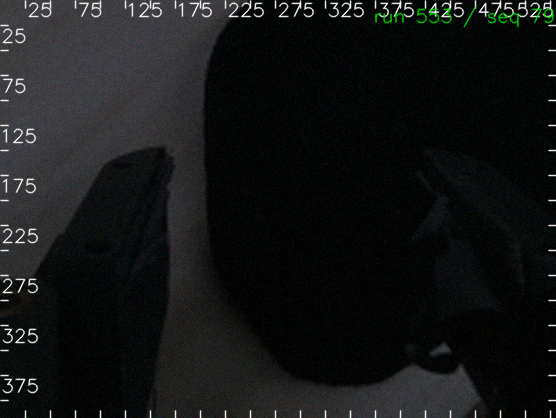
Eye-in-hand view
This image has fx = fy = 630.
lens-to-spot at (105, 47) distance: 13.1 cm.
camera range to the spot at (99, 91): 12.9 cm.
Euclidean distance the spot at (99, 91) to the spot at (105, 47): 1.0 cm.
